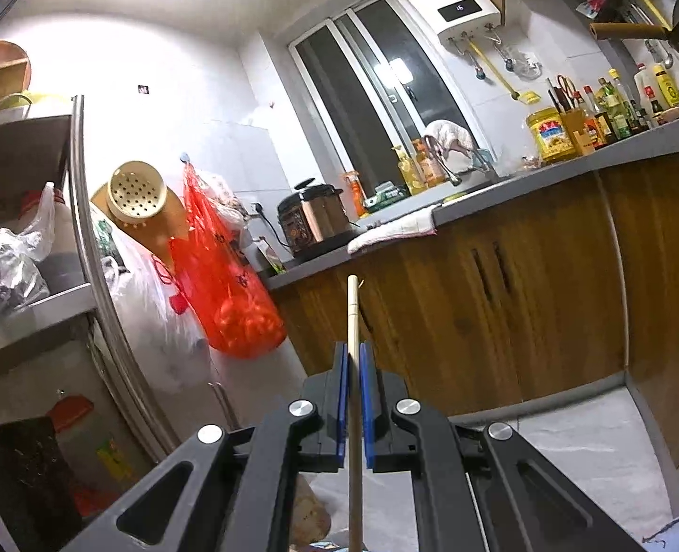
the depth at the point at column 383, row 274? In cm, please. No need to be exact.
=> 89
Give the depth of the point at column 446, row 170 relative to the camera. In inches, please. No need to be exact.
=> 39
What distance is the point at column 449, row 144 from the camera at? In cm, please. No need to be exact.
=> 100
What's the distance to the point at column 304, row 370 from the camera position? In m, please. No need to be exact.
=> 1.16
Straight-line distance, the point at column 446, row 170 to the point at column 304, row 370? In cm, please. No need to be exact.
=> 97
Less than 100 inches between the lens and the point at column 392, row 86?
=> yes
